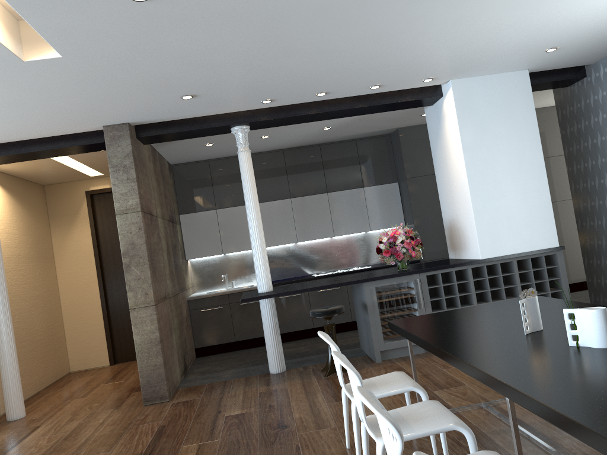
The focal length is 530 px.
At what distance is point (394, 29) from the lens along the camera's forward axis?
4.21 meters

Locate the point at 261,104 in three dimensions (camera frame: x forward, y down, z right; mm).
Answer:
(5753, -1346, -457)

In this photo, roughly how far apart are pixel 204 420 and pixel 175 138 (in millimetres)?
3253

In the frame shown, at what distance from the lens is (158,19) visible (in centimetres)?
341

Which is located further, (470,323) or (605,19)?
(605,19)

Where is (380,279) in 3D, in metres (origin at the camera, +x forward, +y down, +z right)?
(5.78, 0.57, 0.84)

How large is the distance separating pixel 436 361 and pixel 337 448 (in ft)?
7.28

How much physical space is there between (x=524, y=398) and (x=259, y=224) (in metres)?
4.45

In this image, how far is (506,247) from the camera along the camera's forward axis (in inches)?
233

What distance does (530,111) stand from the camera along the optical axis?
6.02 meters

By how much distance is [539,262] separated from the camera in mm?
6112

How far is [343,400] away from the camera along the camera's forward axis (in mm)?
3526

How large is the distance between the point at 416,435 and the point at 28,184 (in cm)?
721

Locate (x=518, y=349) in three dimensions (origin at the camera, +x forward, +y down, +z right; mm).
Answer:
(2568, 595, 1052)

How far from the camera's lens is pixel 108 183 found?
845cm

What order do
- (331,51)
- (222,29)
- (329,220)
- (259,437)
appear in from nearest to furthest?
(222,29), (259,437), (331,51), (329,220)

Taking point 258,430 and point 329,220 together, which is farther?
point 329,220

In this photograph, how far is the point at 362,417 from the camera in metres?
2.58

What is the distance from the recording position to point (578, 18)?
15.2 ft

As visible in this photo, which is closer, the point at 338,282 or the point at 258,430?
the point at 258,430

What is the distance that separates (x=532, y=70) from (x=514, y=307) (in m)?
3.59

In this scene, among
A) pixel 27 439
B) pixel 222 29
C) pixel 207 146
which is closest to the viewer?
pixel 222 29

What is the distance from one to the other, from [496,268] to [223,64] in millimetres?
3794
